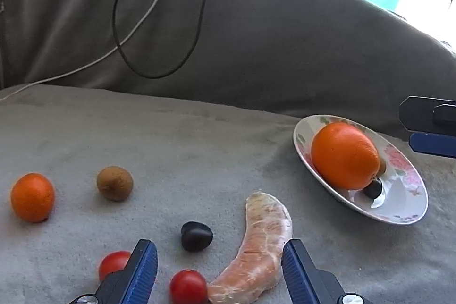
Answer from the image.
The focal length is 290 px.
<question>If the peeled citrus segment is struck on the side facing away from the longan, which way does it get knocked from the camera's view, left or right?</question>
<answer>left</answer>
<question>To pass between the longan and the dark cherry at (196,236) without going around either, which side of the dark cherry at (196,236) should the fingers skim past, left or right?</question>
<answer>left</answer>
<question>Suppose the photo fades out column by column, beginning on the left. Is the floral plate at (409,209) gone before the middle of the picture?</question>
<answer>no</answer>
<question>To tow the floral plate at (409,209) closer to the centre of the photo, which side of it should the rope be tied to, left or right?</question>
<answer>left</answer>
